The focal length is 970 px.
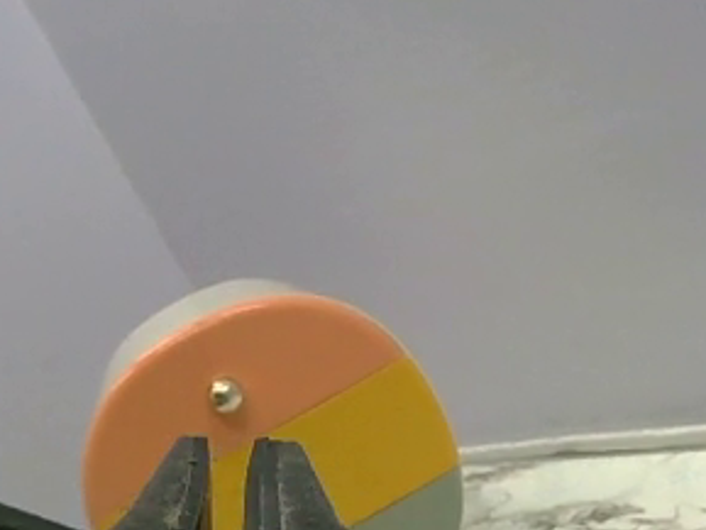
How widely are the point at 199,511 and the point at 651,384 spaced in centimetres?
68.7

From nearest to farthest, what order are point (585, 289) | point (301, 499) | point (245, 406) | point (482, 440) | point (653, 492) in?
point (301, 499)
point (245, 406)
point (653, 492)
point (585, 289)
point (482, 440)

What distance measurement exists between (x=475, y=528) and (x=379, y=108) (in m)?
0.334

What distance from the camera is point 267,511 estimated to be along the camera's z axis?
0.107 metres

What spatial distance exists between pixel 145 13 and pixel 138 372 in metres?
0.432

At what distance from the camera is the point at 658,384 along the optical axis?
2.435 feet

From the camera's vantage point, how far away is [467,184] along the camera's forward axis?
2.496 ft

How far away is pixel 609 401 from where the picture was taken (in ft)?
2.548

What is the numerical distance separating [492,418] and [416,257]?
0.529 ft

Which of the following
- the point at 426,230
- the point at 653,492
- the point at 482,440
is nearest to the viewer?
the point at 653,492

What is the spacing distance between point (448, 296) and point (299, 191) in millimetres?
164

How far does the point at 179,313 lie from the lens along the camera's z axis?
0.622m

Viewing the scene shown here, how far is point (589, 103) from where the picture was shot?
0.673 m

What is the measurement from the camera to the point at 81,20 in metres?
0.929

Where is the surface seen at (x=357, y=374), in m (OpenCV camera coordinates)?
(0.003, 0.068, 0.590)

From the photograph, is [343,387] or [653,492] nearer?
[343,387]

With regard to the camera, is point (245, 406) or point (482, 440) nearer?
point (245, 406)

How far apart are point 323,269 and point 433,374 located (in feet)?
0.456

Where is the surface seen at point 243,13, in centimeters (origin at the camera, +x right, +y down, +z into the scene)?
(-9.2, -20.8, 81.2)

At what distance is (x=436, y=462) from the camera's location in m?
0.604

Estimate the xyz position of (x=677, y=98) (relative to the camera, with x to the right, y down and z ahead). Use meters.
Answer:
(0.206, -0.104, 0.637)

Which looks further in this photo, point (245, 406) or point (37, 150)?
point (37, 150)

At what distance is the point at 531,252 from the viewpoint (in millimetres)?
754
